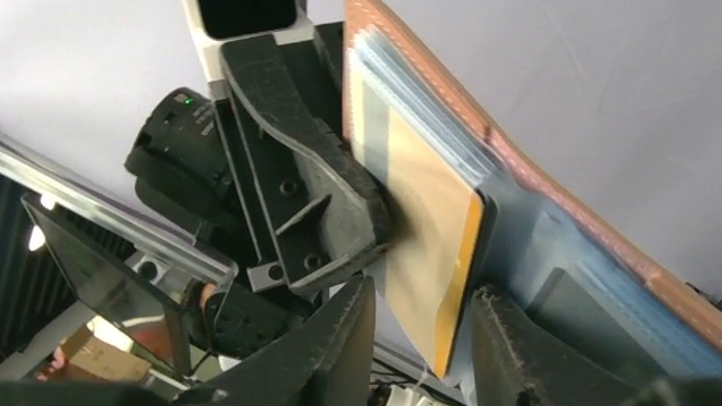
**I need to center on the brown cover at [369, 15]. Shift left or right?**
left

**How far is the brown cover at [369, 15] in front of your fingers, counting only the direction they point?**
about 42 mm

